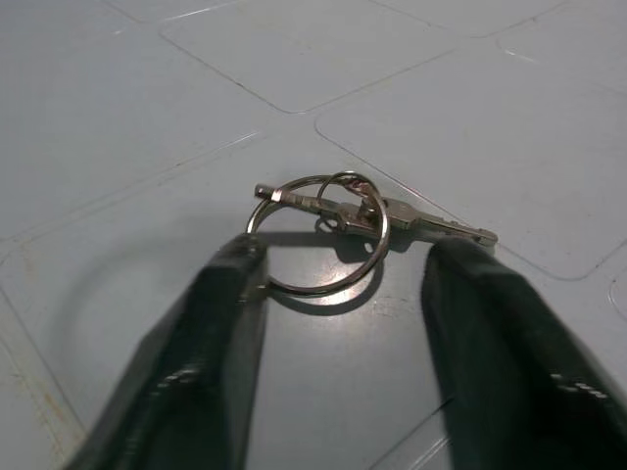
The depth of the surface at [354, 87] exceeds that of the surface at [194, 240] by 56 mm.
The surface at [294, 171] has a depth from the camera of 135 mm.
The camera sees the surface at [148, 88] at a depth of 171 mm.
Relative to the camera, the surface at [292, 334] sits at a depth of 96 mm.
Measured from the camera, the surface at [448, 433] is 82 mm away.
The range from the camera to the surface at [419, 41] is 200 mm.
As the crow flies, the surface at [194, 240] to the surface at [419, 41] is 156 mm.
